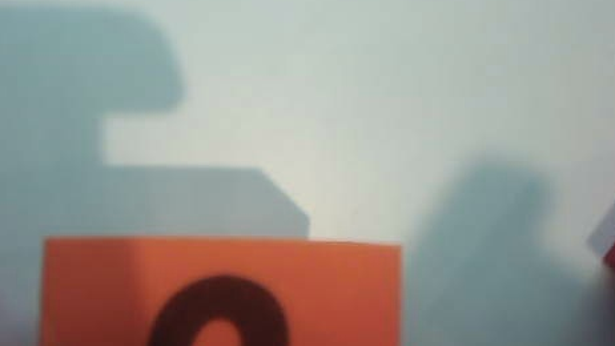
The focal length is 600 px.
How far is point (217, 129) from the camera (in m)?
0.157
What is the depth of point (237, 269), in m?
0.086
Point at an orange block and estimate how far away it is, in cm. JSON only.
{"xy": [188, 342], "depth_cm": 8.3}
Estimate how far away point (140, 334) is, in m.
0.083
